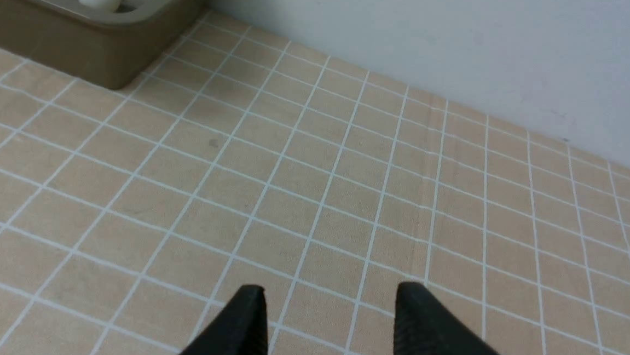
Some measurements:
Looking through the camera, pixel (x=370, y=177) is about 455 millimeters away.
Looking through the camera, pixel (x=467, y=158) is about 513 millimeters away.
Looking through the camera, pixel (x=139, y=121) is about 430 millimeters away.
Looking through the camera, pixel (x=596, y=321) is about 403 millimeters away.
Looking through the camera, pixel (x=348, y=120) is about 507 millimeters away.
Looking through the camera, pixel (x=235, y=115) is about 466 millimeters away.
